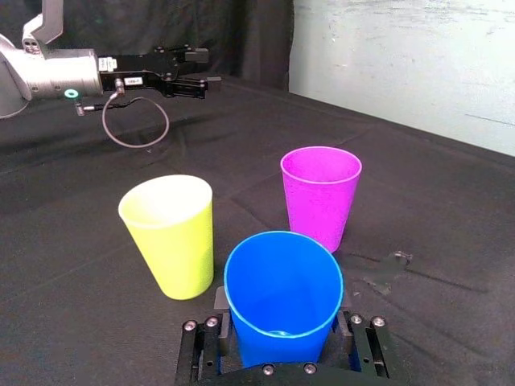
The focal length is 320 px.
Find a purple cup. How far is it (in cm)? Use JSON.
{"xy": [320, 174], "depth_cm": 29.1}
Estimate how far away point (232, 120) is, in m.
0.574
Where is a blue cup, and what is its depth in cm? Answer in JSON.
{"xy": [283, 279], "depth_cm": 18.4}
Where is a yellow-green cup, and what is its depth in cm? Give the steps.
Location: (165, 212)
Opposite edges: (152, 179), (210, 282)
Apparent size = sqrt((210 - 152)^2 + (282 - 179)^2) = 118 px
Physical size ≈ 9.2 cm
Depth = focal length * physical size / apparent size = 320 * 9.2 / 118 = 24.9 cm
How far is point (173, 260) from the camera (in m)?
0.215
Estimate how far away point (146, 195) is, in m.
0.234
